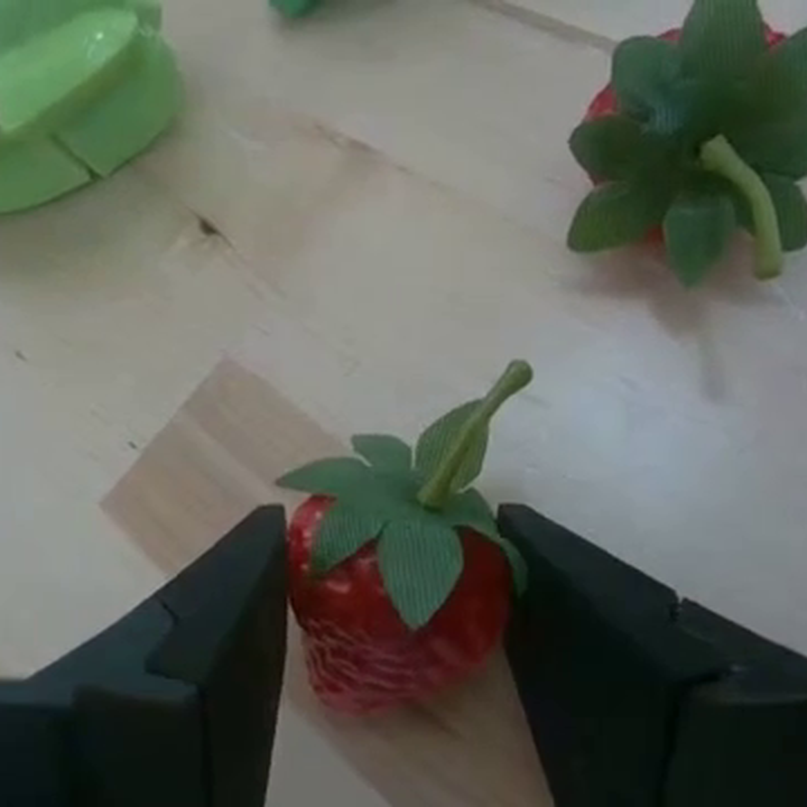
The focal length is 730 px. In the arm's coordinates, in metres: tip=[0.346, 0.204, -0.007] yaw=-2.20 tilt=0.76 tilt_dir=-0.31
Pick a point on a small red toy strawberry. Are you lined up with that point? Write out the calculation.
Small red toy strawberry: pixel (702, 137)
Going straight down, the gripper lands at: (395, 532)
Error right in the image: about 0.049 m
Error up in the image: about 0.052 m
Image right, in the arm's axes = (cos(yaw), sin(yaw)) = (cos(-2.20), sin(-2.20)) = (-0.589, -0.808)
Image up, in the arm's axes = (-sin(yaw), cos(yaw)) = (0.808, -0.589)
Move = error right * image right + error up * image up = 0.049 * (-0.589, -0.808) + 0.052 * (0.808, -0.589) = (0.013, -0.070) m
New position = tip + move = (0.346, 0.204) + (0.013, -0.070) = (0.359, 0.134) m
Length of the move = sqrt(0.013^2 + (-0.070)^2) = 0.071 m
Lined up (within 0.02 m)? 0.071 >= 0.02, so no
